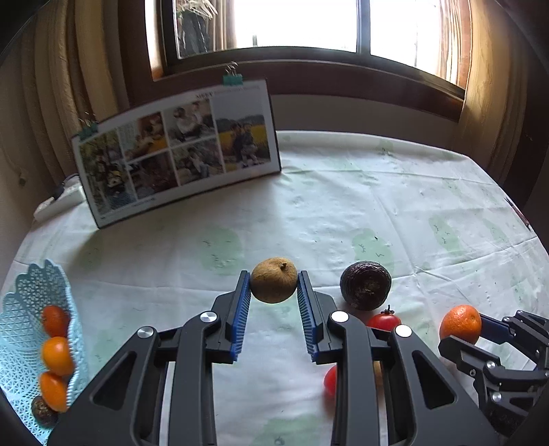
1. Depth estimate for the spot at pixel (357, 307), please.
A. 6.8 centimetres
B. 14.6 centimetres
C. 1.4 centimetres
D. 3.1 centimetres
B
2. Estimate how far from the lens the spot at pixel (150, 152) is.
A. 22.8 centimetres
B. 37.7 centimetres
A
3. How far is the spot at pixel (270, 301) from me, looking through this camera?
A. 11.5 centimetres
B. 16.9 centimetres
A
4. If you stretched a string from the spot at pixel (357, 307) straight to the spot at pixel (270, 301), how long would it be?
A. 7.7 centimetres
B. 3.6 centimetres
A
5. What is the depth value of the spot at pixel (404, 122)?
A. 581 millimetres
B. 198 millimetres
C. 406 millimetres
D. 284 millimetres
A
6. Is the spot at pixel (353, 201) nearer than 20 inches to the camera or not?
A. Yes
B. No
A
